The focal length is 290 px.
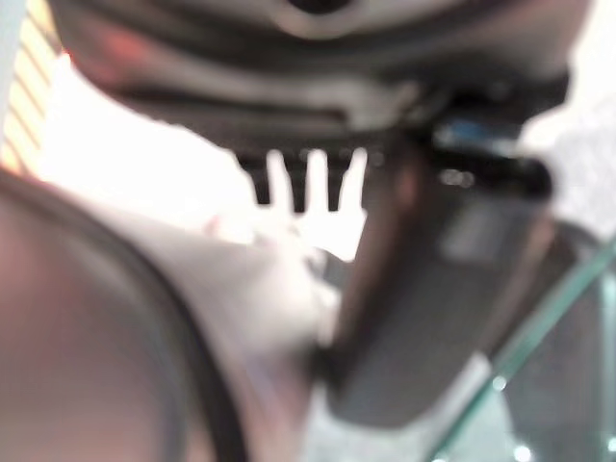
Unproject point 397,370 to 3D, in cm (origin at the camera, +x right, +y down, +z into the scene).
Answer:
(1.9, 3.3, 7.4)

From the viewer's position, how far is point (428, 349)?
2.61 inches

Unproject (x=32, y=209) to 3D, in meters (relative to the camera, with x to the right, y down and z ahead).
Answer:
(-0.039, -0.004, 0.038)

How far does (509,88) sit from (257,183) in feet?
0.41

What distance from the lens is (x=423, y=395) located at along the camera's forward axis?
82mm

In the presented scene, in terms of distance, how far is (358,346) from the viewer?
0.07m

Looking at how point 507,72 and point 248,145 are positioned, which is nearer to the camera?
point 507,72

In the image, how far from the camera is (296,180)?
14.8cm

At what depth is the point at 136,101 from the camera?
0.06 meters

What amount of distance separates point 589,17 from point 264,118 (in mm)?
56

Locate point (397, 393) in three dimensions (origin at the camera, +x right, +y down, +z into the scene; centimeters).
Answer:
(2.1, 4.2, 8.1)

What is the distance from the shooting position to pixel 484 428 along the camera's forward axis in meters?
0.23

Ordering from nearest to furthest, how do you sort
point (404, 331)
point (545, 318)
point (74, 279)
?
point (74, 279), point (404, 331), point (545, 318)

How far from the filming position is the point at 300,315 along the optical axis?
0.293ft

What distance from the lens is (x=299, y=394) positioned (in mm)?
64

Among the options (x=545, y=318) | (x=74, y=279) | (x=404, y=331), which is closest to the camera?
(x=74, y=279)

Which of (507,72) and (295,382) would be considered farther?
(295,382)

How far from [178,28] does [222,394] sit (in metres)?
0.05

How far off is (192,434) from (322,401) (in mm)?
64

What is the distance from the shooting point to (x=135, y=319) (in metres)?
0.04

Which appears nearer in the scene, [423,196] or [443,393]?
[423,196]

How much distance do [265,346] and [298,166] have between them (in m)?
0.10

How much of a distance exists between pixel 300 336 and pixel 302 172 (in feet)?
0.29
